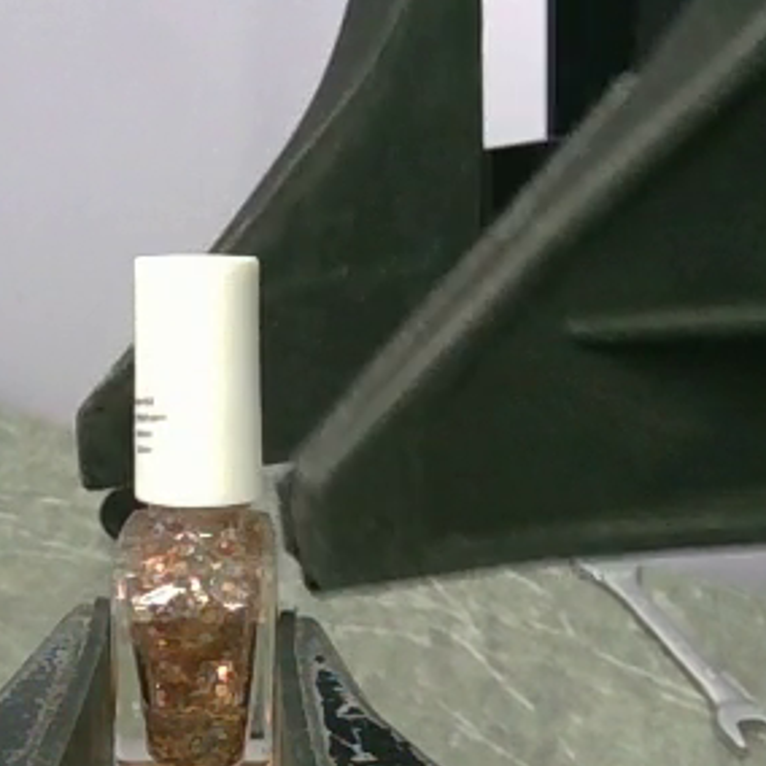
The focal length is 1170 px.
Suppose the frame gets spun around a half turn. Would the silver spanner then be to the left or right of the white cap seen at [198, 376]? Left
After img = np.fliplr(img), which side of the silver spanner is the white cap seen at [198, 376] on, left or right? Right
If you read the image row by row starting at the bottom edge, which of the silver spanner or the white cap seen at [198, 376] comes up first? The silver spanner
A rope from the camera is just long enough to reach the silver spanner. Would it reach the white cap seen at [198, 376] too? Yes
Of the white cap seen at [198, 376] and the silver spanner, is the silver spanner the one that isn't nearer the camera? Yes
